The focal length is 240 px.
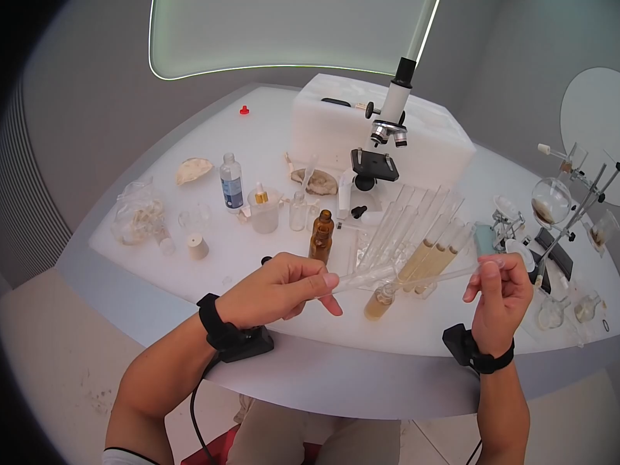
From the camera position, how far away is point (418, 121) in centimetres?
48.4

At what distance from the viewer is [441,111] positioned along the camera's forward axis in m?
0.556

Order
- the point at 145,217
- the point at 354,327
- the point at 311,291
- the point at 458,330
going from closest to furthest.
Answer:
the point at 311,291 < the point at 458,330 < the point at 354,327 < the point at 145,217

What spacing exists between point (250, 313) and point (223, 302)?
3.3 centimetres

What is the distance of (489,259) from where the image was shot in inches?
7.42

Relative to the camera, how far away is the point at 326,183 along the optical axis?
0.493 m

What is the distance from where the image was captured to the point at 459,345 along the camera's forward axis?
24.3 centimetres

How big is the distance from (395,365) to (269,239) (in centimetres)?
28.3

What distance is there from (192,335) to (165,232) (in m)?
0.223

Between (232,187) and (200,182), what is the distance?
12.4 cm

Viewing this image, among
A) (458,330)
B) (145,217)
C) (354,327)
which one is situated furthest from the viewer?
(145,217)

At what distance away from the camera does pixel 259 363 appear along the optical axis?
10.79 inches

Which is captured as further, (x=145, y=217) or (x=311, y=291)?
(x=145, y=217)

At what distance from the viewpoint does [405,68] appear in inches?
11.33

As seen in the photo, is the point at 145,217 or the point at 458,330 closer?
the point at 458,330

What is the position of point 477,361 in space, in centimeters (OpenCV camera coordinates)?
(19.7, 16.2, 20.6)

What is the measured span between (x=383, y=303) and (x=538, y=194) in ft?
1.377

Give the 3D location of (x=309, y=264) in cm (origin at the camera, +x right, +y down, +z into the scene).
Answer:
(0.0, 3.4, 26.0)

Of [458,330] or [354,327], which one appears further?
[354,327]

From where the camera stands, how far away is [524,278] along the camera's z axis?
16.8cm

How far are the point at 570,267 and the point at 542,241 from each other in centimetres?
15.5

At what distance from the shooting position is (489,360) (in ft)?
0.628

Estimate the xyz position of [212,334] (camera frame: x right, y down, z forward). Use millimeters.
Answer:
(-102, 101, 211)
